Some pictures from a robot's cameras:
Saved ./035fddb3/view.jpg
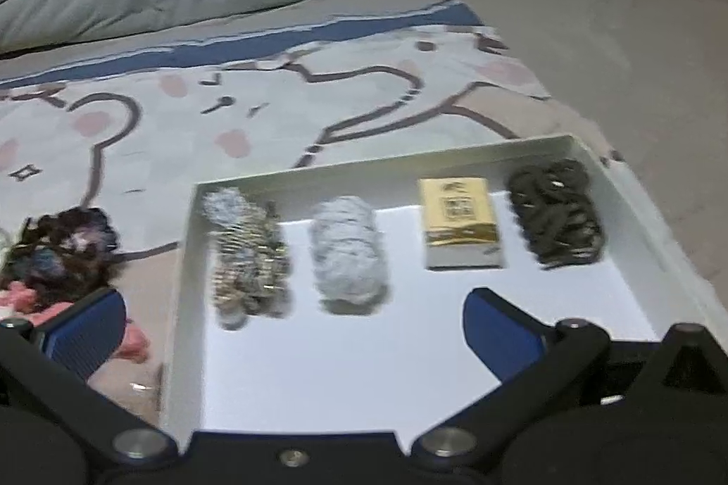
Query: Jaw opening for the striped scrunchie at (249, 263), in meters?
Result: Around 0.050 m.
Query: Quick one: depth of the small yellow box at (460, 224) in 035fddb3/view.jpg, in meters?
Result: Around 0.363 m.
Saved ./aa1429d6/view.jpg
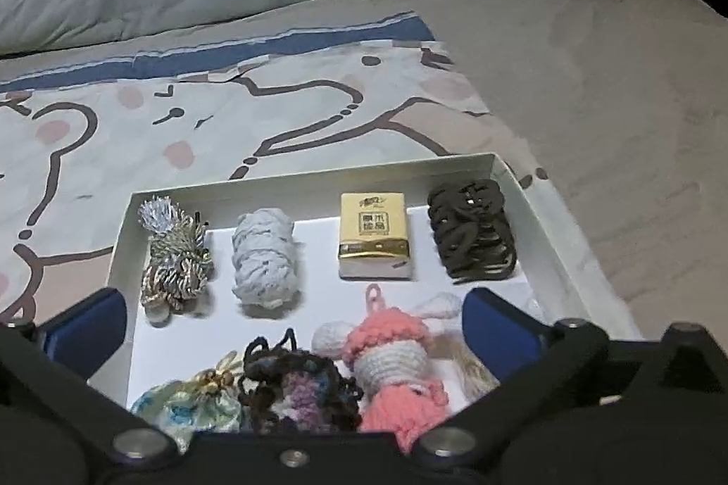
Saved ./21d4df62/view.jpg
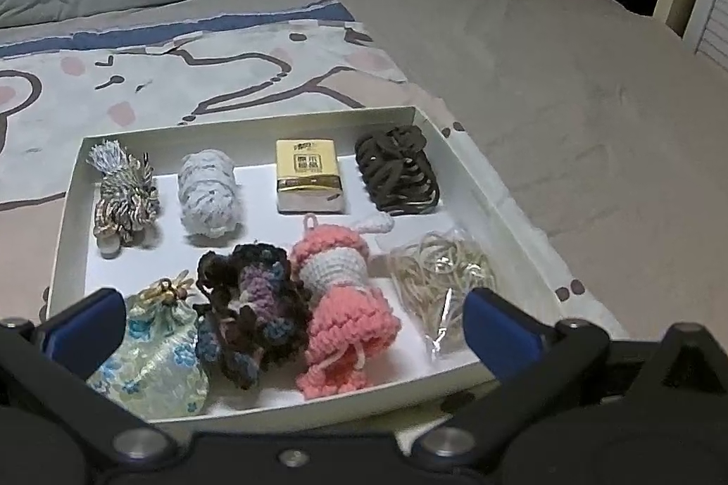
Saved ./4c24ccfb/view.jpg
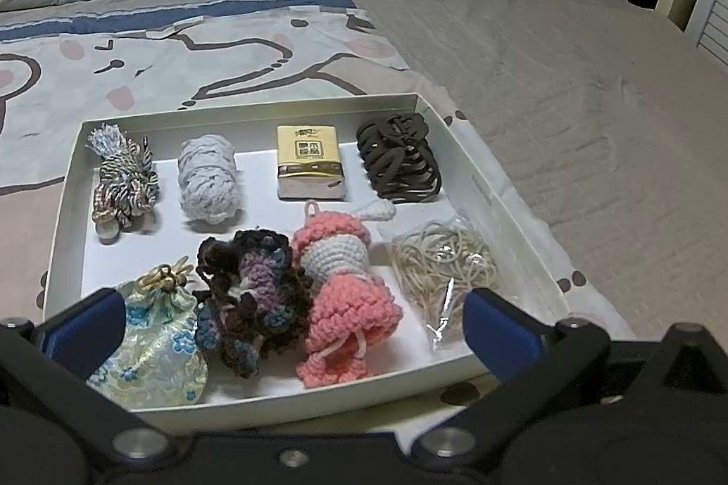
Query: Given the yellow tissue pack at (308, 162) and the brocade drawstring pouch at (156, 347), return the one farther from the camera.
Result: The yellow tissue pack.
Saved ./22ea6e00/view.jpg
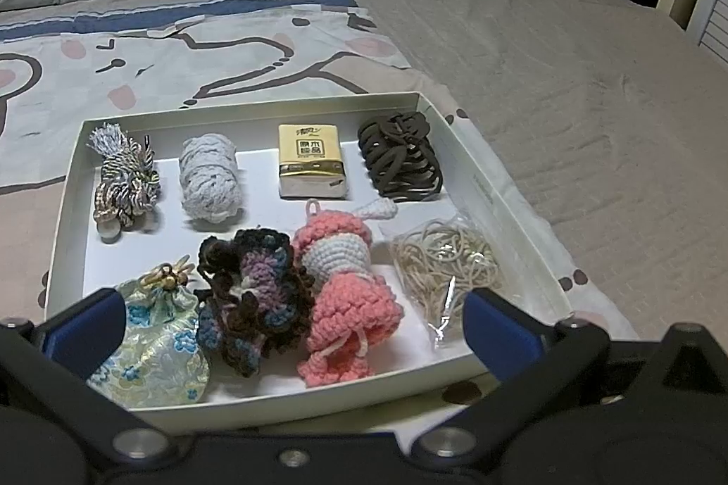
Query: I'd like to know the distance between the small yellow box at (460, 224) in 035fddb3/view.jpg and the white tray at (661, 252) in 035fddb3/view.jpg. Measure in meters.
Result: Around 0.149 m.
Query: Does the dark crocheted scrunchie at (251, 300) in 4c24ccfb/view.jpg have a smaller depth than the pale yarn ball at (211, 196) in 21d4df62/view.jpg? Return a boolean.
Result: True
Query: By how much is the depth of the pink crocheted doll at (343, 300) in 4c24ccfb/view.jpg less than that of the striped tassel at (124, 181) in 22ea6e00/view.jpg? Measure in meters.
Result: 0.104 m.
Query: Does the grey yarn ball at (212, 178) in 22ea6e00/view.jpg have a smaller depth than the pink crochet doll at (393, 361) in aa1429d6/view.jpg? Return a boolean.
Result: False
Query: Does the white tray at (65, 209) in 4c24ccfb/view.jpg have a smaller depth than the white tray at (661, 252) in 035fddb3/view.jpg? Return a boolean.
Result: False
